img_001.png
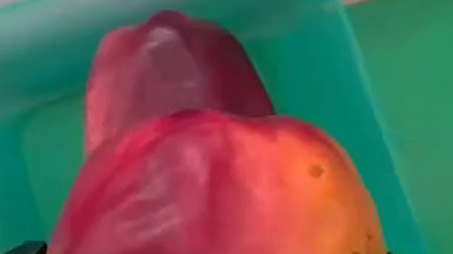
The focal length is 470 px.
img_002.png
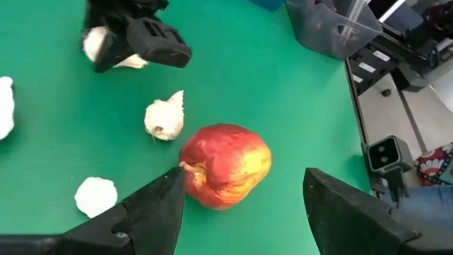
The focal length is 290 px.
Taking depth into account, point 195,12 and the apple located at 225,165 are 31.8 cm apart.
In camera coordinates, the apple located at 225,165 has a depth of 23.0 cm.
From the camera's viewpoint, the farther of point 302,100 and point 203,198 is point 302,100.
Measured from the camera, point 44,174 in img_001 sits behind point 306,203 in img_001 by 11.1 cm.
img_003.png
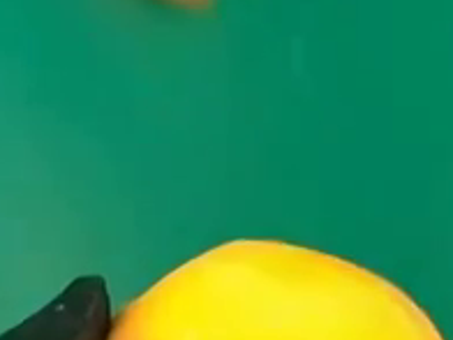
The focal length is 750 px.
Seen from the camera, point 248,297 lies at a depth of 9.0 cm.
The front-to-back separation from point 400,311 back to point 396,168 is 7.7 cm.
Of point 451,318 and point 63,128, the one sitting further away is point 63,128.
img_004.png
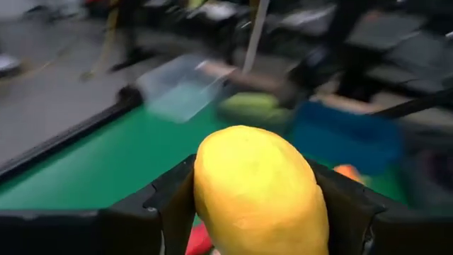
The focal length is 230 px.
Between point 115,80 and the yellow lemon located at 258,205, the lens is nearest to the yellow lemon located at 258,205.
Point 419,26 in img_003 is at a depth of 19.3 cm.
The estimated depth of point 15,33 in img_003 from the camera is 20.5 cm.
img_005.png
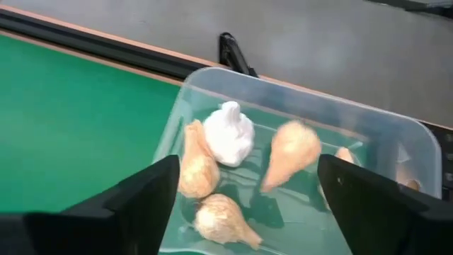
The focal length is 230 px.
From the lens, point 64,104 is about 26.7 cm away.
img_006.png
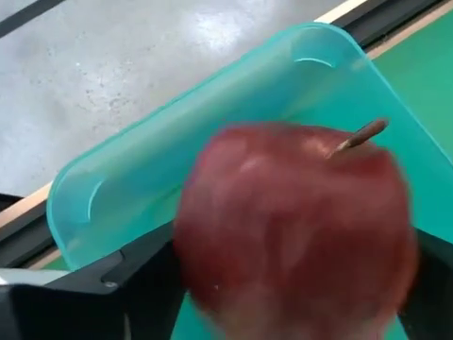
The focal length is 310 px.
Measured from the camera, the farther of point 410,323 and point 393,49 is point 393,49.
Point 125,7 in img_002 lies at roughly 25.9 cm from the camera.
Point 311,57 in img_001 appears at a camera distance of 20.7 cm.
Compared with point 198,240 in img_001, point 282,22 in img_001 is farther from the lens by 12.6 cm.
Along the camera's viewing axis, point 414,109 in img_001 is 20.7 cm out.
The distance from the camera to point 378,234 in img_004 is 5.6 cm.
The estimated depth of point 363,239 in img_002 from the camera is 6.7 cm.
